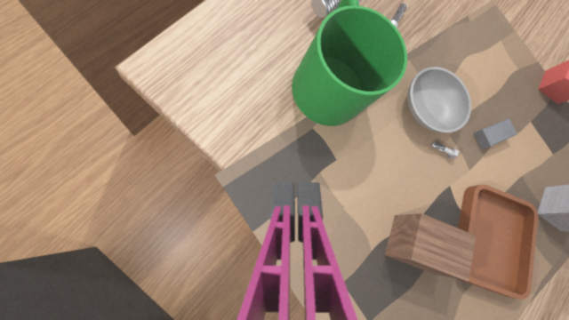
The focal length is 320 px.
tcp to the bolt at (398, 14) along the approach axis, how far
Give it in mm. Answer in a sentence.
Answer: Projected onto the approach axis, the distance from the fingertips to the bolt at (398, 14) comes to 354 mm.
Which way, and how far, should the hand shift sideways to be centered on the mug (mm)? Answer in a sentence.
Answer: The TCP must translate sideways to align with the mug, by 70 mm right.
Robot self-check: advance 200 mm in gripper direction; still short of the block at (495, 133)?
Answer: Yep.
